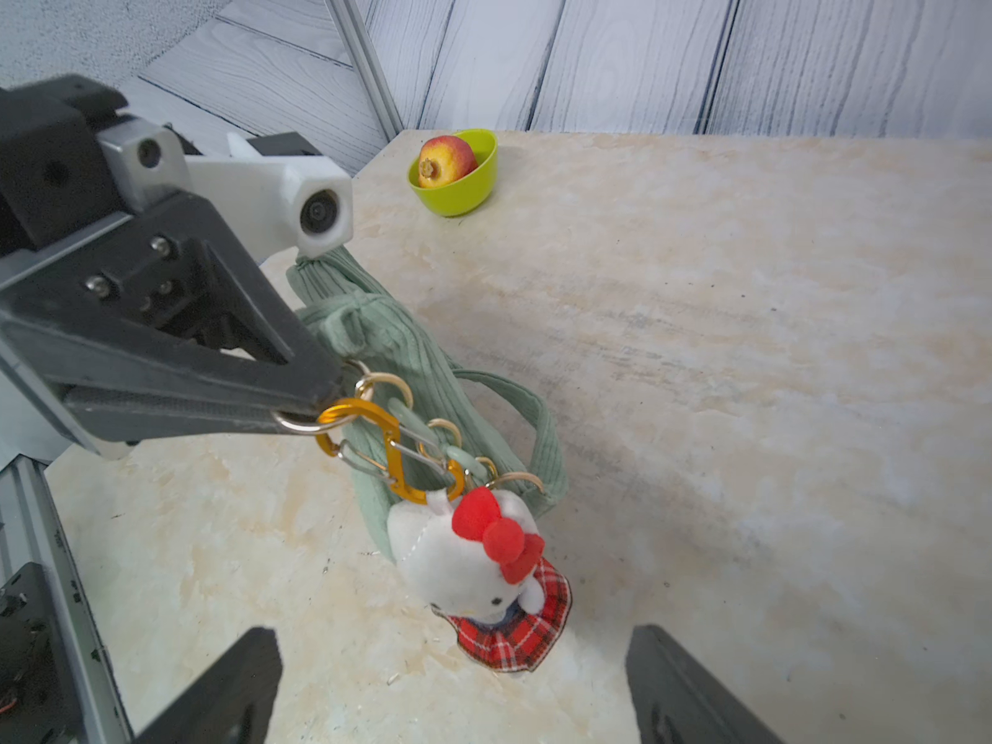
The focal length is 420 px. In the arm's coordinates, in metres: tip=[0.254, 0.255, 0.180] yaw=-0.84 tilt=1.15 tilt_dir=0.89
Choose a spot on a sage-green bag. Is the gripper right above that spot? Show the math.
Sage-green bag: at (361, 323)
Spot straight below the gripper: (557, 693)
Error right in the picture ≈ -0.030 m
Error up in the picture ≈ 0.089 m
Picture right, in the arm's axes = (cos(yaw), sin(yaw)) = (cos(-0.84), sin(-0.84)) = (0.667, -0.745)
Picture up, in the arm's axes = (-sin(yaw), cos(yaw)) = (0.745, 0.667)
Move = error right · picture right + error up · picture up = -0.030 · (0.667, -0.745) + 0.089 · (0.745, 0.667) = (0.046, 0.082) m
Goal = tip + move = (0.254, 0.255) + (0.046, 0.082) = (0.300, 0.337) m
Length of the move = √(0.046² + 0.082²) = 0.094 m
Lined up (within 0.02 m)? 0.094 ≥ 0.02, so no
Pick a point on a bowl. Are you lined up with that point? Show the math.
Bowl: at (452, 199)
Spot straight below the gripper: (557, 693)
Error right in the picture ≈ -0.050 m
Error up in the picture ≈ 0.412 m
Picture right, in the arm's axes = (cos(yaw), sin(yaw)) = (cos(-0.84), sin(-0.84)) = (0.667, -0.745)
Picture up, in the arm's axes = (-sin(yaw), cos(yaw)) = (0.745, 0.667)
Move = error right · picture right + error up · picture up = -0.050 · (0.667, -0.745) + 0.412 · (0.745, 0.667) = (0.274, 0.312) m
Goal = tip + move = (0.254, 0.255) + (0.274, 0.312) = (0.528, 0.567) m
Length of the move = √(0.274² + 0.312²) = 0.415 m
Lined up (within 0.02 m)? 0.415 ≥ 0.02, so no
